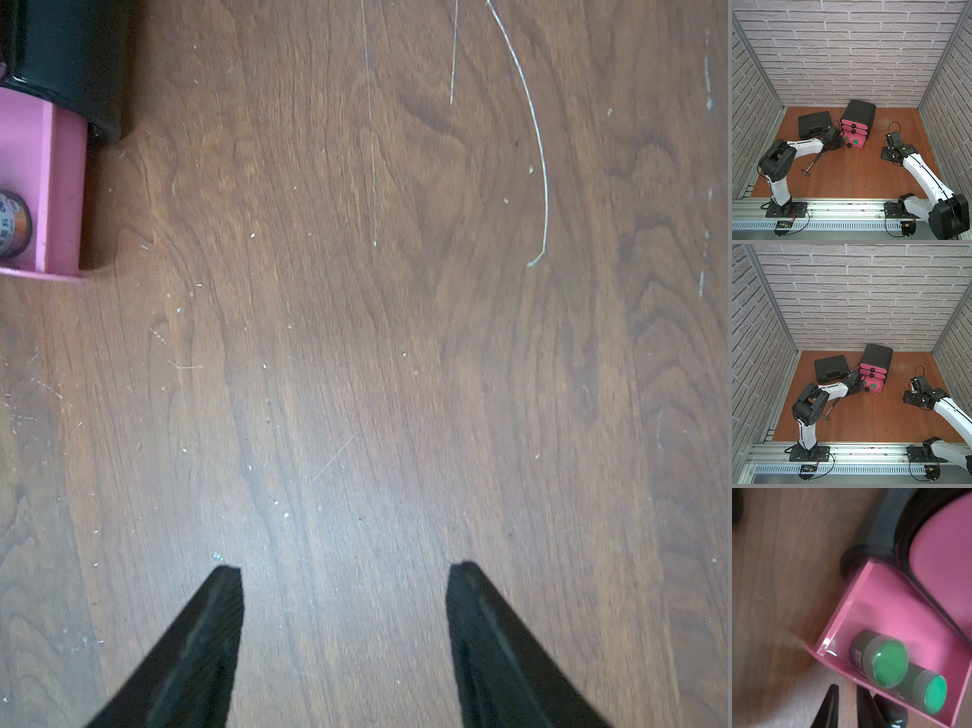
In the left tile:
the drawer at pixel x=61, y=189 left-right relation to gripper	Left.
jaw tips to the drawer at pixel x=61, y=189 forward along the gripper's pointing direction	0.147 meters.
